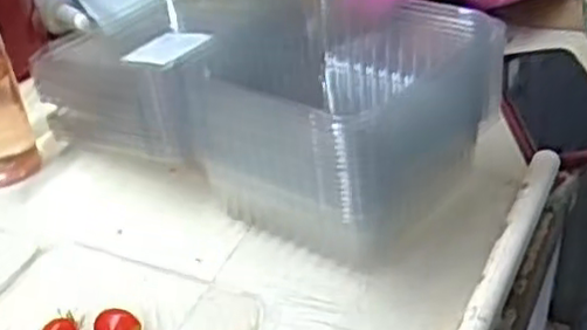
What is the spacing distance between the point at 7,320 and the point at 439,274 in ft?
0.934

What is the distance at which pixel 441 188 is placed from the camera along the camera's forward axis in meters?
0.579

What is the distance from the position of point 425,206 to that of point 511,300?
0.289ft

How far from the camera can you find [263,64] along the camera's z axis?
2.079 ft

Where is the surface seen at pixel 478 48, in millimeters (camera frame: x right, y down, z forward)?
(115, -72, 530)

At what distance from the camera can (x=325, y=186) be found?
0.500m

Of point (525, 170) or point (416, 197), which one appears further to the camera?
point (525, 170)

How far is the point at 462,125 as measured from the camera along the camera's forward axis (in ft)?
1.868

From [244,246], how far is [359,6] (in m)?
0.220

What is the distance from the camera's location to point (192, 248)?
0.601 m

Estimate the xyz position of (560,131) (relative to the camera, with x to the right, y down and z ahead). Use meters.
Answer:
(0.269, -0.032, 0.854)

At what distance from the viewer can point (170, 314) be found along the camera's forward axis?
51.7 cm

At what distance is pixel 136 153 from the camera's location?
65.4 centimetres

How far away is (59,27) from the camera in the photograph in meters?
0.934

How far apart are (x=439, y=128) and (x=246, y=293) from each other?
0.171 meters

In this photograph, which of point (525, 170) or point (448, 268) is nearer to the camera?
point (448, 268)

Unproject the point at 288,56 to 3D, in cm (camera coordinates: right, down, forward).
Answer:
(-0.5, -8.6, 66.4)

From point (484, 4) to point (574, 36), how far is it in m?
0.085

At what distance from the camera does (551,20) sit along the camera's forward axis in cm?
79.1

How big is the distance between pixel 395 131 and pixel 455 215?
0.097 metres
